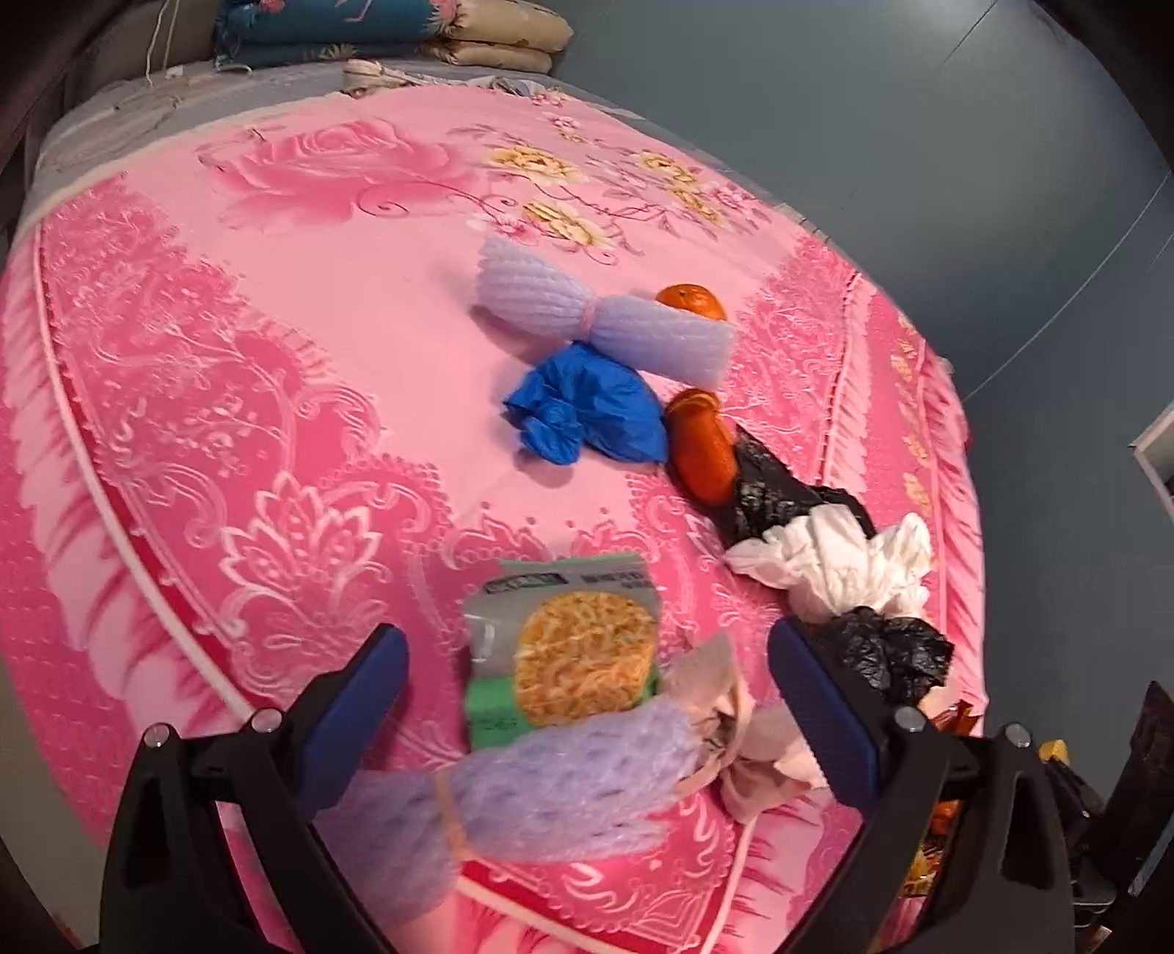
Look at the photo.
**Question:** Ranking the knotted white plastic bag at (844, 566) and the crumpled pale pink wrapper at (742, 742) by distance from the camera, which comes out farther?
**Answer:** That's the knotted white plastic bag.

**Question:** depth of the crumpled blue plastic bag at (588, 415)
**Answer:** Looks like 21.0 centimeters.

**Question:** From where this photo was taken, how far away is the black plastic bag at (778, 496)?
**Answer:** I'd say 21.9 centimeters.

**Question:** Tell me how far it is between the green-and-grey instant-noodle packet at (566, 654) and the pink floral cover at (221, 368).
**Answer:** Best guess: 20.2 centimeters.

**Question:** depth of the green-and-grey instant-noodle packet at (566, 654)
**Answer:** Close to 12.1 centimeters.

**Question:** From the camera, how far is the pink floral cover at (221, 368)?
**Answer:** Estimated at 15.6 centimeters.

